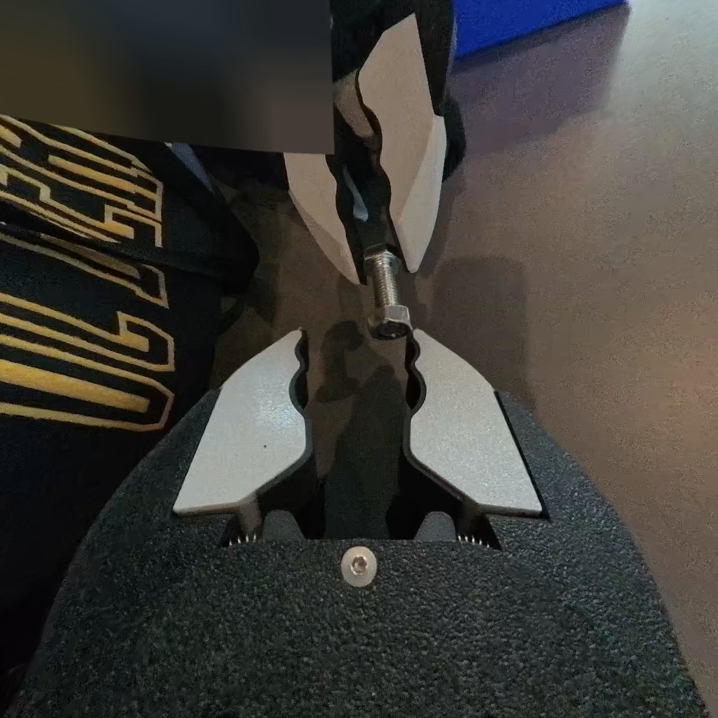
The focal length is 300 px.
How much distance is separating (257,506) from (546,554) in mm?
55

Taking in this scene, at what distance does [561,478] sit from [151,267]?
165 millimetres

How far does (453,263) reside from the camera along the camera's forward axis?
183mm

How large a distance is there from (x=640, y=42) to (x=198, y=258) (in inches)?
13.78

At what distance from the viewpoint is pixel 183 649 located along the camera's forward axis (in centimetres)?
4.0

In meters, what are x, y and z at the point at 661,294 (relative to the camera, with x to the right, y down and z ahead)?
(0.148, -0.032, 0.147)

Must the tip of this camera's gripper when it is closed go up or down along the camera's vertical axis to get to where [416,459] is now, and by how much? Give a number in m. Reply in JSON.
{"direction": "down", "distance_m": 0.034}

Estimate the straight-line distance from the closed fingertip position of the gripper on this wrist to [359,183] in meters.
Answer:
0.123

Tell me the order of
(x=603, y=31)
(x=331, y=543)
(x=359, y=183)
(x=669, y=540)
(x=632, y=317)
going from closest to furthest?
(x=331, y=543) < (x=669, y=540) < (x=632, y=317) < (x=359, y=183) < (x=603, y=31)

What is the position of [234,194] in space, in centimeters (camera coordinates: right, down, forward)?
(-10.8, -14.3, 26.2)

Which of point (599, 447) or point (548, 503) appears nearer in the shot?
point (548, 503)

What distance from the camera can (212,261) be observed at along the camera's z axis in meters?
0.163

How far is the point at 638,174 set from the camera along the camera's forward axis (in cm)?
17.8

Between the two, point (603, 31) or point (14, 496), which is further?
point (603, 31)

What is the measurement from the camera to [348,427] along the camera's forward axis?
15.6 cm

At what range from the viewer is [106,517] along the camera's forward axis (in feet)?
0.193

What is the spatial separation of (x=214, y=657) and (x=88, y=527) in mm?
97

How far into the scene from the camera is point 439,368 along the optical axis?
100mm

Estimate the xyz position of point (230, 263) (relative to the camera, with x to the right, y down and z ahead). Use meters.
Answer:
(-0.075, -0.056, 0.175)

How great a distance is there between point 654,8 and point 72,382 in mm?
448

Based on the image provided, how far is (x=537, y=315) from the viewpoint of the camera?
15.7cm

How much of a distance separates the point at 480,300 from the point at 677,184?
5.05 inches

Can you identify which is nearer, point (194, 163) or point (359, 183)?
point (194, 163)

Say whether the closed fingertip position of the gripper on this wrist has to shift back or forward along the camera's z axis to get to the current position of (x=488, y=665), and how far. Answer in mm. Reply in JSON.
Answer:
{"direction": "back", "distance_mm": 104}

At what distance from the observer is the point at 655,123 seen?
0.190m

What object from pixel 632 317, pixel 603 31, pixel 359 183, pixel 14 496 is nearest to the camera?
pixel 14 496

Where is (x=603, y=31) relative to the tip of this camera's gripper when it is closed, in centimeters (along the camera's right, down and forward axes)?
(19.4, -24.9, 9.6)
